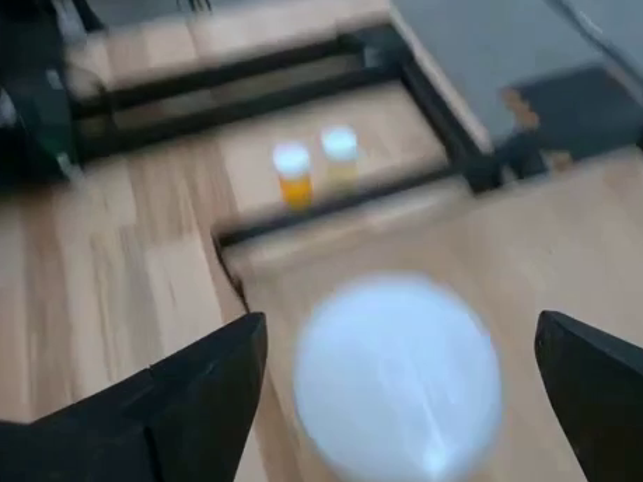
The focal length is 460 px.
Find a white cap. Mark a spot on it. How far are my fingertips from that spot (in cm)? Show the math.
Where the fingertips would meet: at (404, 331), depth ~ 10.9 cm
White cap: at (292, 154), depth ~ 32.9 cm
Ahead = object depth - fingertip depth = 32.9 - 10.9 = 22.0 cm
Right of the fingertips ~ -6.0 cm
Down from the fingertips ~ -9.0 cm
Straight-line distance = sqrt(ahead**2 + right**2 + down**2) = sqrt(22.0**2 + (-6.0)**2 + (-9.0)**2) = 24.5 cm
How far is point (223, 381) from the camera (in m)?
0.079
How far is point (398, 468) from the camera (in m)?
0.091
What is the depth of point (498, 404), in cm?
9.9
